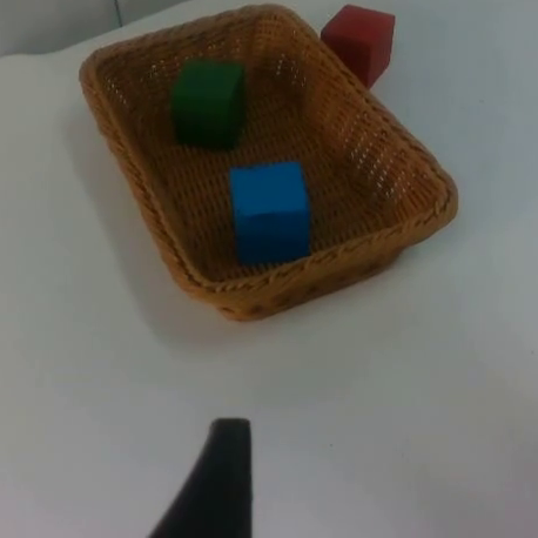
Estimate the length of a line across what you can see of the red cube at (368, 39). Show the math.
True size ≈ 6.3 cm
Endpoints: (340, 11), (389, 60)
Size in pixels = sqrt((389 - 340)^2 + (60 - 11)^2) = 69 px
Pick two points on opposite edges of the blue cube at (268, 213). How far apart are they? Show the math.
True size ≈ 4.9 cm
Endpoints: (234, 216), (308, 210)
Size in pixels = sqrt((308 - 234)^2 + (216 - 210)^2) = 74 px
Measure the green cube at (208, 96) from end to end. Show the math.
True size ≈ 6.9 cm
Endpoints: (208, 60), (208, 147)
Size in pixels = 147 - 60 = 87 px
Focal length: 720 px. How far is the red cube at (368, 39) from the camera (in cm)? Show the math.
Distance = focal length * true size / size in pixels = 720 * 6.3 / 69 = 65.7 cm
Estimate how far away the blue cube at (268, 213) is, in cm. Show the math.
Distance = focal length * true size / size in pixels = 720 * 4.9 / 74 = 47.7 cm
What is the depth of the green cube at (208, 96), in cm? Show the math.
Distance = focal length * true size / size in pixels = 720 * 6.9 / 87 = 57.1 cm
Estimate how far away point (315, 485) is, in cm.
41.6
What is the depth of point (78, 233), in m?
0.561
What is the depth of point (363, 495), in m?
0.410
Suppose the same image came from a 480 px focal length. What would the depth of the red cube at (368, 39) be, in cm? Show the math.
Distance = focal length * true size / size in pixels = 480 * 6.3 / 69 = 43.8 cm
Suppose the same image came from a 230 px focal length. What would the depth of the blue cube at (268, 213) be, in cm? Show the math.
Distance = focal length * true size / size in pixels = 230 * 4.9 / 74 = 15.2 cm
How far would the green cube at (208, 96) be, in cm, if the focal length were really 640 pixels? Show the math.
Distance = focal length * true size / size in pixels = 640 * 6.9 / 87 = 50.8 cm
